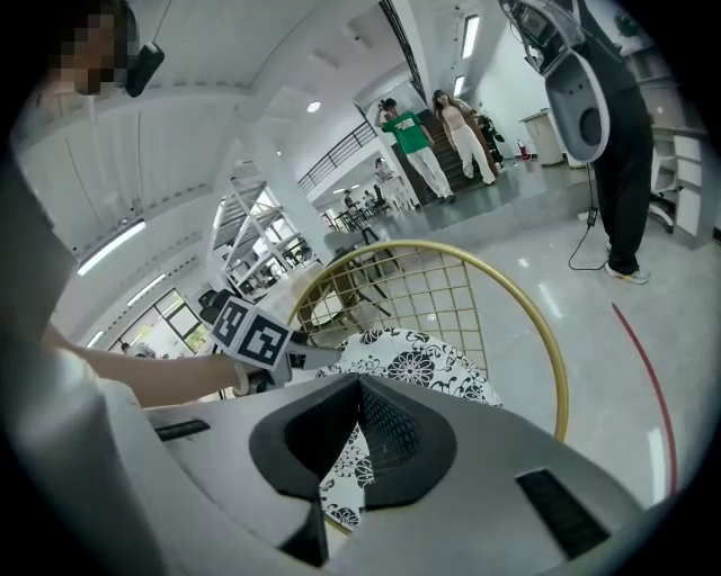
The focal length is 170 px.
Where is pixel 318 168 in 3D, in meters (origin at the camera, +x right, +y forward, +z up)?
(-1.805, 6.192, 5.024)

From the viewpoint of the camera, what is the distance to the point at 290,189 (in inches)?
68.16

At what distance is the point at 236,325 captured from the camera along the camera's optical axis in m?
0.168

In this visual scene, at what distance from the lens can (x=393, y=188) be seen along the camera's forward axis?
2940 mm

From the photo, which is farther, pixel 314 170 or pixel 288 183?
pixel 314 170

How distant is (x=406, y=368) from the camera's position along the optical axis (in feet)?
0.932

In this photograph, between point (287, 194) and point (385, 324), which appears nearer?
point (385, 324)

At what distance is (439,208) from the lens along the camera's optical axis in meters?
2.126

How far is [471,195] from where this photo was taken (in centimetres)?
190.1

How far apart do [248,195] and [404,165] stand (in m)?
2.547

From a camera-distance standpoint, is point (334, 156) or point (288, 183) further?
point (334, 156)

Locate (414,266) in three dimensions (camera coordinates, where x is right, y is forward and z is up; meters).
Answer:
(0.567, 1.776, 0.230)

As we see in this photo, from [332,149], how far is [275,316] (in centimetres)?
732.4

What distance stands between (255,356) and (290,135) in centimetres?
797.4

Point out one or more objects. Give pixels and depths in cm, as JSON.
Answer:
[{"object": "cushion", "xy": [411, 354], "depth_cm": 28.5}]

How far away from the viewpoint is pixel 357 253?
0.327 metres

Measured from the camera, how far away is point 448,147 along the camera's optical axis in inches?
118.10

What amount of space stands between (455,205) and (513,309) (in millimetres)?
1688
